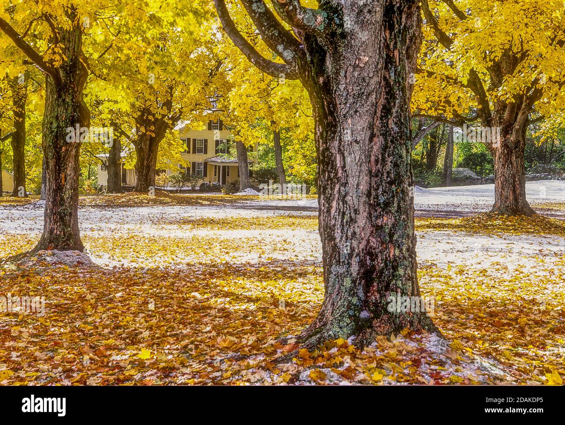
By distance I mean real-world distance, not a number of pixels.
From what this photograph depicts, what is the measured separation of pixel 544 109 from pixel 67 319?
50.4 feet

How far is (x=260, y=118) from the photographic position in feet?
148

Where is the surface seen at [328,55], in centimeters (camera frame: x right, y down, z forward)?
(44, -148, 455)

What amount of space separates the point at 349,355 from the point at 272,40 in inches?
131

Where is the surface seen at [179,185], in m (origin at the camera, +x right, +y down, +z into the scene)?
(-9.21, -2.42, 43.44)

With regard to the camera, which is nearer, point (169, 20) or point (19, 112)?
point (169, 20)

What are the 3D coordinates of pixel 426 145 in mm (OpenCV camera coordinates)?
(16940, -7870, 56969)

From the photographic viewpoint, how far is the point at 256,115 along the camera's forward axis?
26844 mm

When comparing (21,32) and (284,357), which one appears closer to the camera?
(284,357)

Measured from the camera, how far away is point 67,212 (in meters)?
10.0

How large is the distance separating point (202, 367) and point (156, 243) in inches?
367

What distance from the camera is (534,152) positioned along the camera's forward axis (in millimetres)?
53062

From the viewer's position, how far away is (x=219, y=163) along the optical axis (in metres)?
51.1

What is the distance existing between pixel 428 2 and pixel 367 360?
14948 millimetres

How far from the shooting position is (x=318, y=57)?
4.63 m

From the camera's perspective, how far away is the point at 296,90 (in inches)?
659

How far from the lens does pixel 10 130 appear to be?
33.3 meters

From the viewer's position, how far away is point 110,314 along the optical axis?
664 centimetres

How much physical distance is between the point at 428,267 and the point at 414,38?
593 centimetres

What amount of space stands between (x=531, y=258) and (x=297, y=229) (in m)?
7.94

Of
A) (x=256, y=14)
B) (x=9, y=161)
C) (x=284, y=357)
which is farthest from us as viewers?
(x=9, y=161)

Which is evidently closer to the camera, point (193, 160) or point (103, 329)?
point (103, 329)

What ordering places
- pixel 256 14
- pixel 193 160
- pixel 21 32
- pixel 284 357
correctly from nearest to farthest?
pixel 284 357 → pixel 256 14 → pixel 21 32 → pixel 193 160
